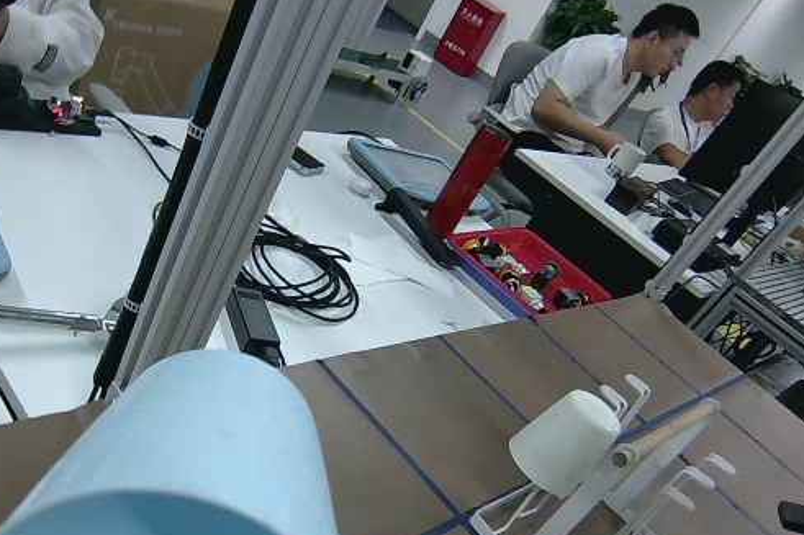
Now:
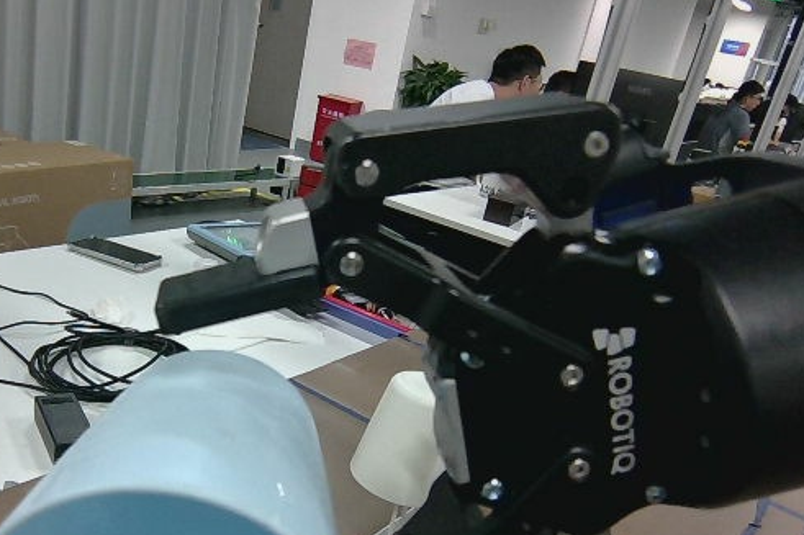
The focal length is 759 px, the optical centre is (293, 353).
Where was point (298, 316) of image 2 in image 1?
[434, 262]
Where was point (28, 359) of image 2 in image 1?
hidden
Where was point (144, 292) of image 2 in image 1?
[308, 199]
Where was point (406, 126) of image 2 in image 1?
moved
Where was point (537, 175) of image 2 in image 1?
moved
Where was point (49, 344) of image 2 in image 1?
hidden
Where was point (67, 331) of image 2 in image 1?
hidden
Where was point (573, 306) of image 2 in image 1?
moved
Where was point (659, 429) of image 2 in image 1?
moved
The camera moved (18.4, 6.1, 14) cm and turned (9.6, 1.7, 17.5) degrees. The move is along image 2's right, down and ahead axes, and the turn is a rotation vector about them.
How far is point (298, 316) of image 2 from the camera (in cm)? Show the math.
Same point in image 1: (434, 262)
Lens distortion: small
With the camera's turn undone = (434, 262) rotated by (-9.6, -1.7, -17.5) degrees = (396, 354)
Parallax in x = 396 - 298 = 98 px
Pixels from centre = 396 - 293 = 103 px
Depth = (focal length * move right - pixels from centre * move ahead) / parallax = (759 * 18.4 - 103 * 14) / 98 = (13965.6 - 1442) / 98 = 12523.6 / 98 = 127.8 cm
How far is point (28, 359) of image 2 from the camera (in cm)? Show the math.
Same point in image 1: hidden, so can't triangulate
Estimated depth: about 99.1 cm
